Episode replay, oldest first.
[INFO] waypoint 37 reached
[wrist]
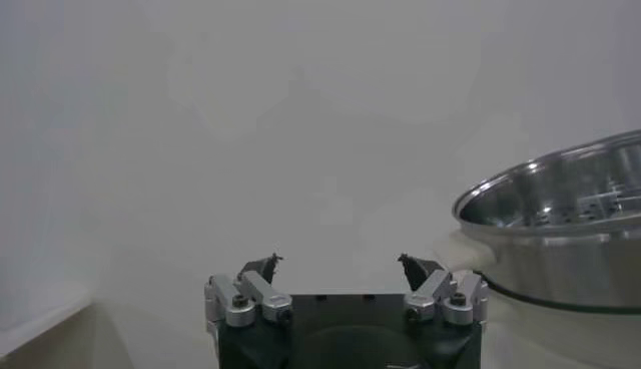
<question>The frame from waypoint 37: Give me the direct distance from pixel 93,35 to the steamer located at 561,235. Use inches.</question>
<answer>Close to 27.6 inches.</answer>
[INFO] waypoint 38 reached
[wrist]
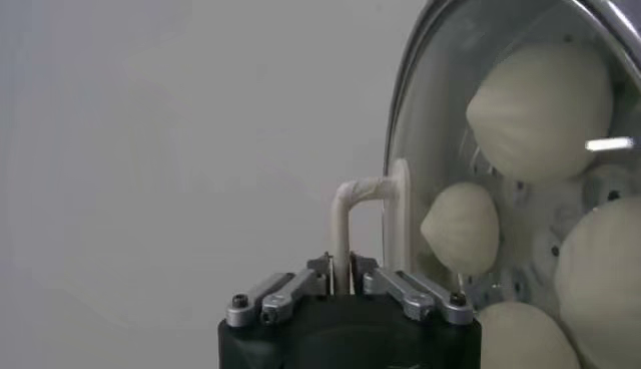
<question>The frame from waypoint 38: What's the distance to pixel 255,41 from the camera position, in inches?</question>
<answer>It's roughly 19.1 inches from the lens.</answer>
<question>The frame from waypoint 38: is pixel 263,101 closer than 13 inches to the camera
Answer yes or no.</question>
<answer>No</answer>
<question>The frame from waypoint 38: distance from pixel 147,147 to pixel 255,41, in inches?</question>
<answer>My estimate is 8.9 inches.</answer>
